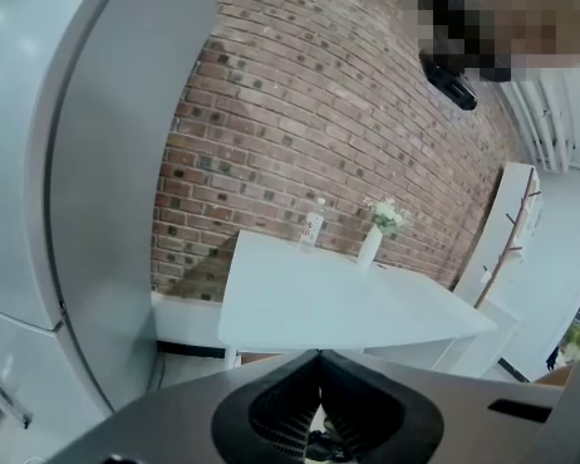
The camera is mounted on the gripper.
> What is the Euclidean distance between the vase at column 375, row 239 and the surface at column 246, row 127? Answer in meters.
Straight line: 0.691 meters.
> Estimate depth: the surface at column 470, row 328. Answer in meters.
Looks like 0.475 meters.
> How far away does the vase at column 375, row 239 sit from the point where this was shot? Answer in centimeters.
Somewhere near 77.0 centimeters.
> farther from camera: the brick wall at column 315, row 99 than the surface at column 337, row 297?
Yes
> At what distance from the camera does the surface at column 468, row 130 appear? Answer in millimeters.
Around 874 millimeters.
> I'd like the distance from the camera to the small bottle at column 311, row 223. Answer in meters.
Roughly 0.720 meters from the viewpoint.
